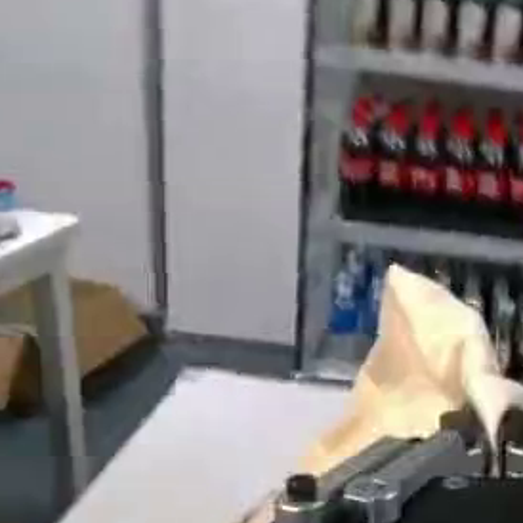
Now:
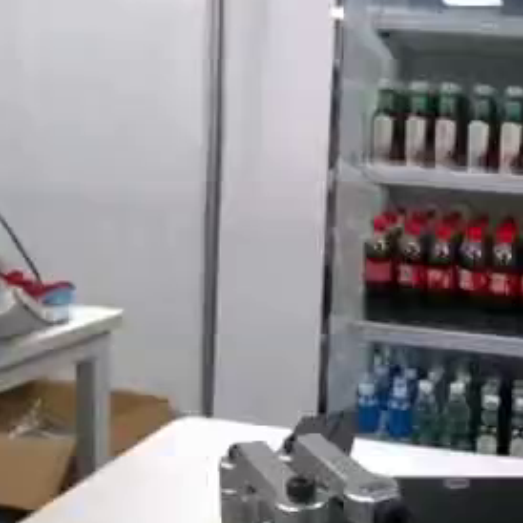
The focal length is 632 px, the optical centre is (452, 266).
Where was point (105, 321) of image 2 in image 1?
[62, 233]
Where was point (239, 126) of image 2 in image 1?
out of view
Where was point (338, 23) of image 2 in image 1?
out of view
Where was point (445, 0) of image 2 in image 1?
out of view
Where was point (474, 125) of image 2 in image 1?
[466, 7]
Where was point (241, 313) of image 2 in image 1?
[193, 197]
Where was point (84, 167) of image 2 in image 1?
out of view
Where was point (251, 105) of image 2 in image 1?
out of view
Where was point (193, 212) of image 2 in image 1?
[133, 83]
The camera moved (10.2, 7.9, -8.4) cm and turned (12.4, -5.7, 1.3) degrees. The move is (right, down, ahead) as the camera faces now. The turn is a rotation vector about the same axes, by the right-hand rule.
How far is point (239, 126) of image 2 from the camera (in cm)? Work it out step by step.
Same point in image 1: out of view, so can't triangulate
Estimated depth: about 208.7 cm
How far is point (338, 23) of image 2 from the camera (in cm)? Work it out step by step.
Same point in image 1: out of view, so can't triangulate
Estimated depth: about 131.0 cm
